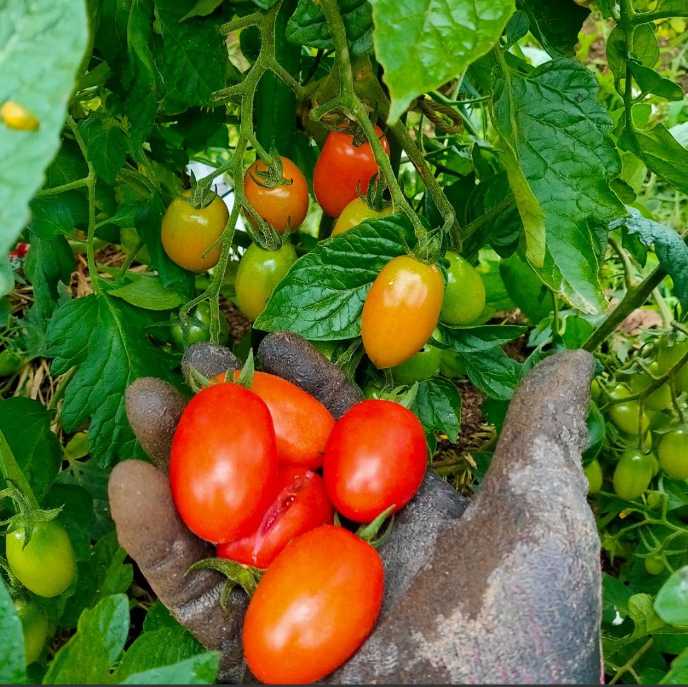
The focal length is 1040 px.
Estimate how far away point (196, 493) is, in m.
0.356
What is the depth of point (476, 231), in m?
0.461
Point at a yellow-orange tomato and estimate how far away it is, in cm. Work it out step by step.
Pixel: (401, 310)
Opposite edges: (377, 367), (421, 262)
Size in pixels = sqrt((421 - 377)^2 + (367 - 262)^2) = 114 px
Physical size: about 4.2 cm
Distance from the camera = focal length * physical size / size in pixels = 1040 * 4.2 / 114 = 38.3 cm
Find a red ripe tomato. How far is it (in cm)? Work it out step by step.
Pixel: (223, 463)
Opposite edges: (218, 541), (229, 384)
Size in pixels = sqrt((229 - 218)^2 + (541 - 384)^2) = 157 px
Physical size: about 5.5 cm
Distance from the camera = focal length * physical size / size in pixels = 1040 * 5.5 / 157 = 36.4 cm
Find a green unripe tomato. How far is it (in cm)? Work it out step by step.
Pixel: (42, 558)
Opposite edges: (23, 527), (62, 592)
Size in pixels = sqrt((62 - 23)^2 + (592 - 527)^2) = 76 px
Physical size: about 3.0 cm
Distance from the camera = focal length * physical size / size in pixels = 1040 * 3.0 / 76 = 41.1 cm
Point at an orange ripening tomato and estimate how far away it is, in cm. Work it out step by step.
Pixel: (312, 607)
Opposite edges: (261, 680), (360, 540)
Size in pixels = sqrt((360 - 261)^2 + (680 - 540)^2) = 171 px
Physical size: about 5.7 cm
Distance from the camera = focal length * physical size / size in pixels = 1040 * 5.7 / 171 = 34.7 cm
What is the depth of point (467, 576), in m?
0.345
